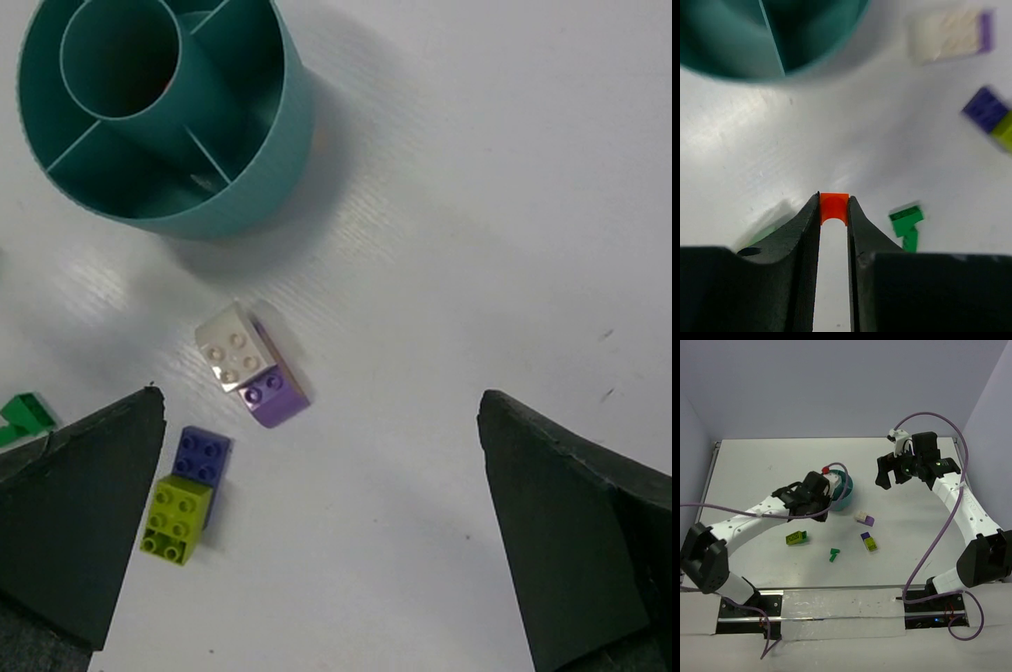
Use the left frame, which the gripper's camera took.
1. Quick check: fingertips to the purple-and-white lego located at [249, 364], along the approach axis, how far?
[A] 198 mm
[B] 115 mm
[B] 115 mm
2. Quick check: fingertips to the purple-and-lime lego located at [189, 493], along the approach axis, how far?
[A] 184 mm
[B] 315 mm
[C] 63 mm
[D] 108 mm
[C] 63 mm
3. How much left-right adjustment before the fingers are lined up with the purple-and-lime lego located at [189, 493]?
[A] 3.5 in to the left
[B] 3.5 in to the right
[A] 3.5 in to the left
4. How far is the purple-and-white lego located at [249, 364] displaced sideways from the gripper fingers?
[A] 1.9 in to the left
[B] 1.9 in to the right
[A] 1.9 in to the left
